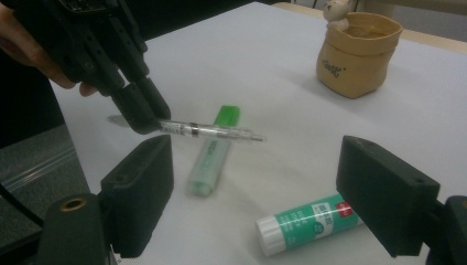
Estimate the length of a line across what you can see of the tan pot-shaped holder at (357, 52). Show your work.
Real size ≈ 7.7 cm
Edges: (323, 41), (387, 64)
Size in the image = √((387 - 323)² + (64 - 41)²) = 68 px
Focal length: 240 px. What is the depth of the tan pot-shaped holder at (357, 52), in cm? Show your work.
Distance from the camera = focal length · real size / size in the image = 240 · 7.7 / 68 = 27.2 cm
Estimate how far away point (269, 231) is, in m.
0.167
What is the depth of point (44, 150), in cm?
129.7
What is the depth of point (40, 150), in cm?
130.0
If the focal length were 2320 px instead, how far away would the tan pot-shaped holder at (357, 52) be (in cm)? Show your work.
Distance from the camera = focal length · real size / size in the image = 2320 · 7.7 / 68 = 262.7 cm
